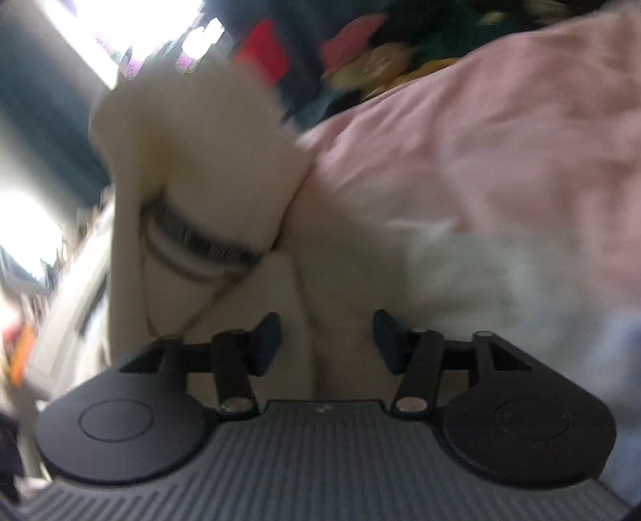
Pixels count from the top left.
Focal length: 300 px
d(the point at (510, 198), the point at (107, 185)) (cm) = 193.9
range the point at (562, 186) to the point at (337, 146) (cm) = 18.4
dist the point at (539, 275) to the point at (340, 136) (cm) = 20.7
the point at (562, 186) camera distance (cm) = 12.4
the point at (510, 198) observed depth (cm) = 14.2
